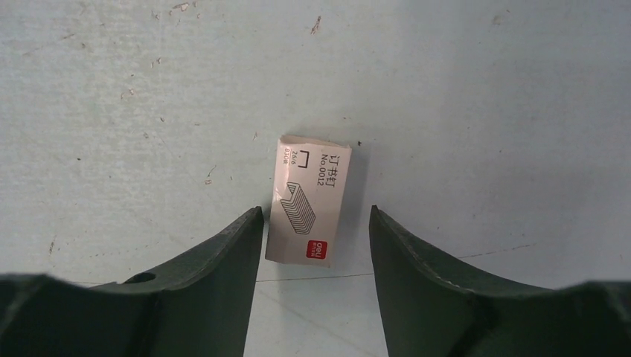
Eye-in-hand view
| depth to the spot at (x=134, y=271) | 16.1 cm |
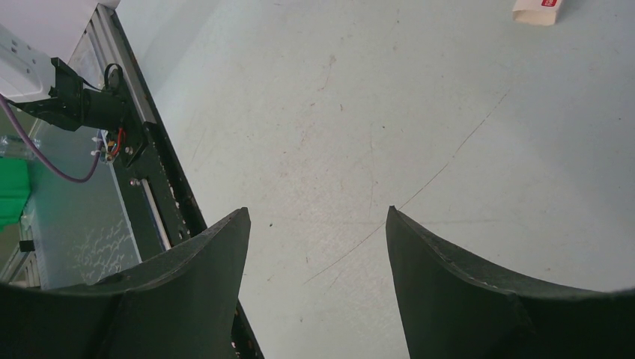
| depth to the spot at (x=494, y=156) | 25.6 cm |
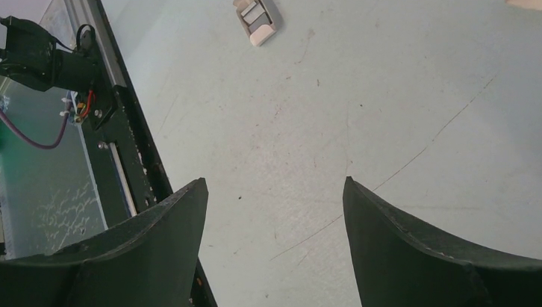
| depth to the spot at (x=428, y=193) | 26.0 cm |
